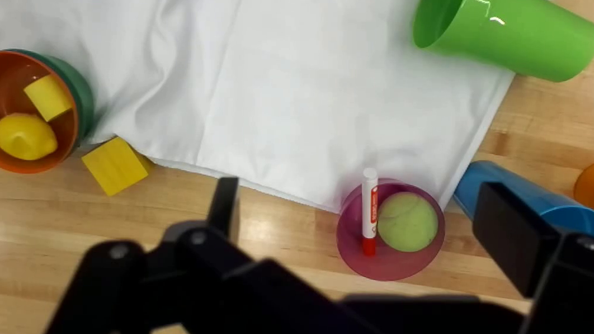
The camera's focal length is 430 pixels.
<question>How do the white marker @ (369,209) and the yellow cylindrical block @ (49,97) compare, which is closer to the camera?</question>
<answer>The yellow cylindrical block</answer>
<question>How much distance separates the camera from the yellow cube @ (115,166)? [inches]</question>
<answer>Approximately 17.6 inches</answer>
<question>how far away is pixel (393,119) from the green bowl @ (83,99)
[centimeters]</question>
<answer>Approximately 32.6 centimeters</answer>
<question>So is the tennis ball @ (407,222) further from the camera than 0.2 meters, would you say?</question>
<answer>Yes</answer>
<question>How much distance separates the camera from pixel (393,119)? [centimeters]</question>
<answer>Approximately 48.7 centimeters</answer>
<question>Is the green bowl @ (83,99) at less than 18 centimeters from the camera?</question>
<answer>No</answer>
